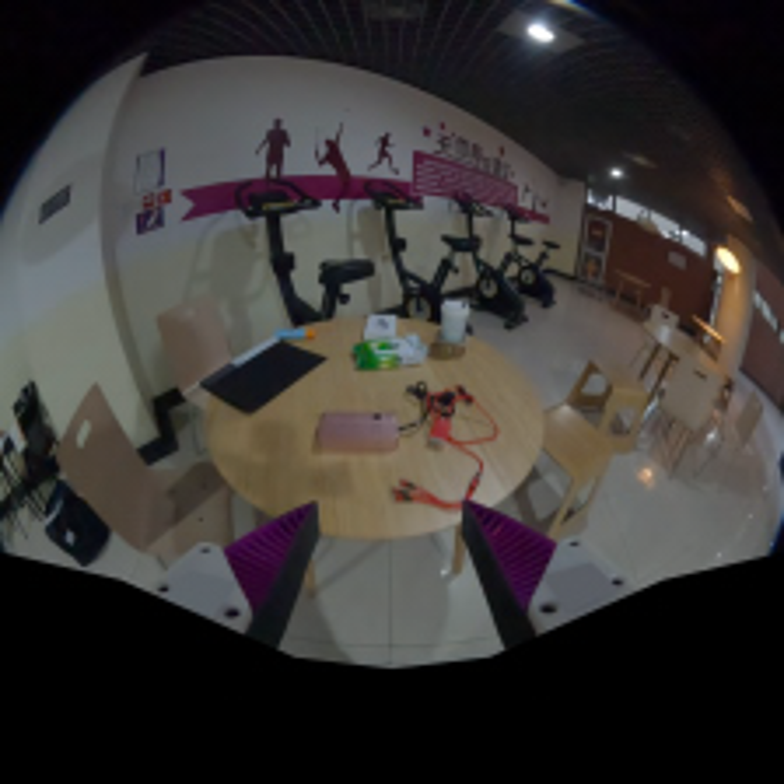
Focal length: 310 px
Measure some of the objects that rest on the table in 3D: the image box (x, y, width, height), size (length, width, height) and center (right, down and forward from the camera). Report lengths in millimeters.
- pink rectangular box: [315, 413, 84, 39], [159, 66, 34], [-72, 88, 618] mm

